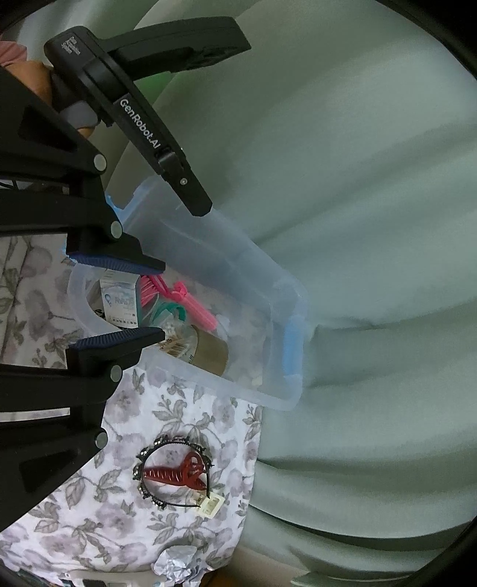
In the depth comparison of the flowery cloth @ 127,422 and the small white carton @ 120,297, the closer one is the small white carton.
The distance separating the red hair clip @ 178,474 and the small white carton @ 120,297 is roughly 271 mm.
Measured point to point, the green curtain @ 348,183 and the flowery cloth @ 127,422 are 475 mm apart.
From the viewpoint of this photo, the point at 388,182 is 255 mm away.
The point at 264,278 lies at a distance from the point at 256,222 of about 100 mm.
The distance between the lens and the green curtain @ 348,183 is 269 mm.
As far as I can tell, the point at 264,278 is 363 mm from the camera.
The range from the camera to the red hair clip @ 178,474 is 260 mm.
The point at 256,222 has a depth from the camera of 373 mm.
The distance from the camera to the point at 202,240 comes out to 319 mm.
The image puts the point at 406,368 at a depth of 222 mm.
